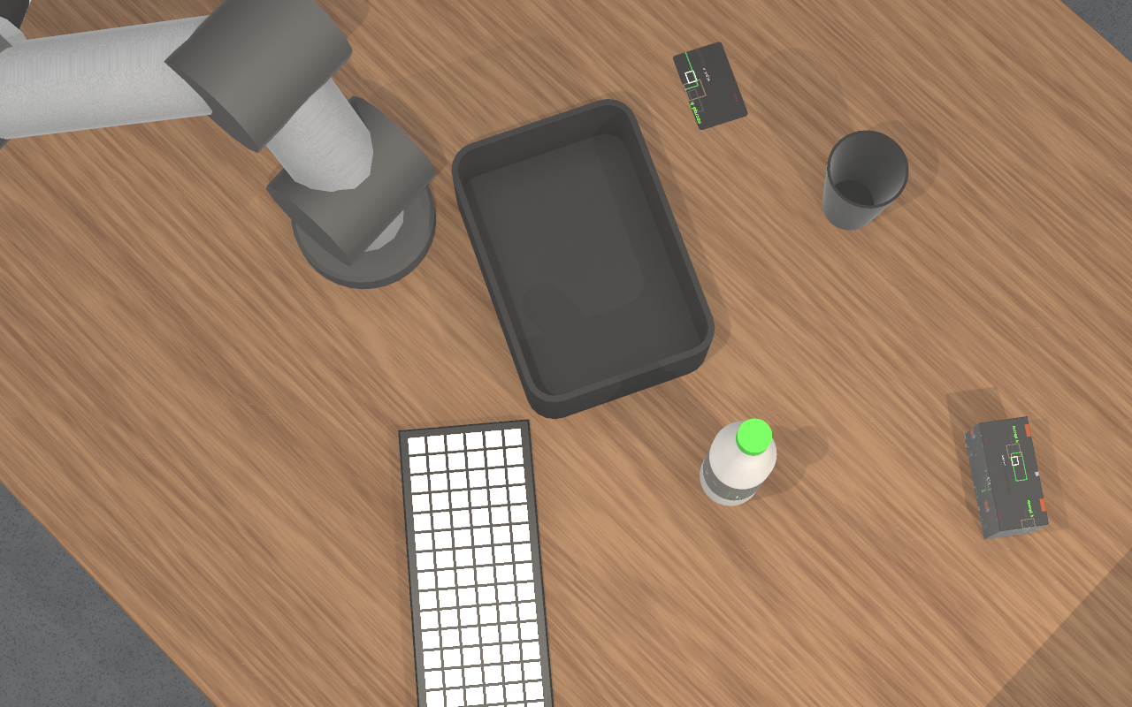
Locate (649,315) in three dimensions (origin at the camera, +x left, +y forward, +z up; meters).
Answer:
(-0.084, 1.833, 0.038)

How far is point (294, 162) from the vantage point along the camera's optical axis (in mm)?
1630

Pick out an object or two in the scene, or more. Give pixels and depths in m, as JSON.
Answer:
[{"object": "cup", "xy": [862, 178], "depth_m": 1.853}, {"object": "bin", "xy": [582, 258], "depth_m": 1.846}]

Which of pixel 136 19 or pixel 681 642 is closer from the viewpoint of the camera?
pixel 681 642

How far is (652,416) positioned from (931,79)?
46.3 cm

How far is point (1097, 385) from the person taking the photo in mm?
1823

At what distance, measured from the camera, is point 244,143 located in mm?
1587

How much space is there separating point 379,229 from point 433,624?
15.08 inches

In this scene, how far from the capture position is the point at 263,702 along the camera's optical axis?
5.744ft

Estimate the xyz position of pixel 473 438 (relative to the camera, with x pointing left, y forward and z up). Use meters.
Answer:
(0.091, 1.791, -0.084)

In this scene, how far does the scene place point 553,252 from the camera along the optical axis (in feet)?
6.059

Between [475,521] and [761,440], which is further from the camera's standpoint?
[475,521]

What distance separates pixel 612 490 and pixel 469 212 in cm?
30.8

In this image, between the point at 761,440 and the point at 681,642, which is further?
the point at 681,642

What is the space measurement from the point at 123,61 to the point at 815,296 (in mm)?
720

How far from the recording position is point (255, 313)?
183.4cm

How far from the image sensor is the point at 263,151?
1.872 metres

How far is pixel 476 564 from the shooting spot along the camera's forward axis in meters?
1.764
